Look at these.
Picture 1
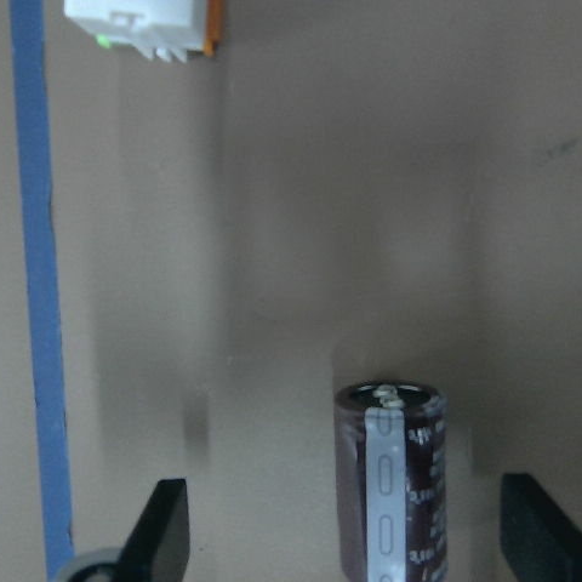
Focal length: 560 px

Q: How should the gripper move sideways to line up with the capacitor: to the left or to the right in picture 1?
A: Right
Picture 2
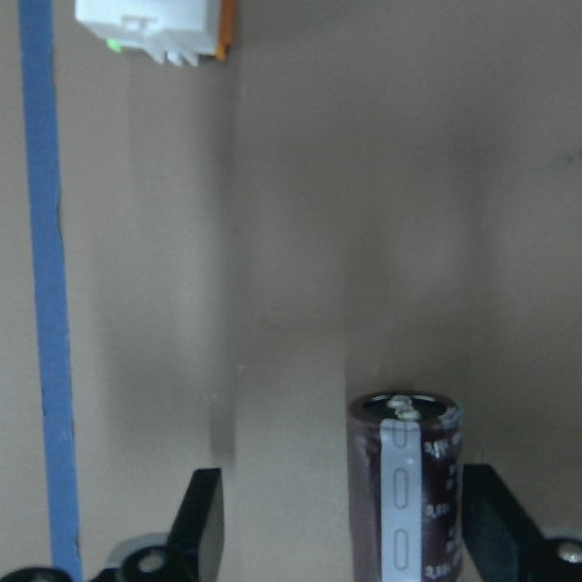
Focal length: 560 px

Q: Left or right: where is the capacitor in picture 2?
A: Right
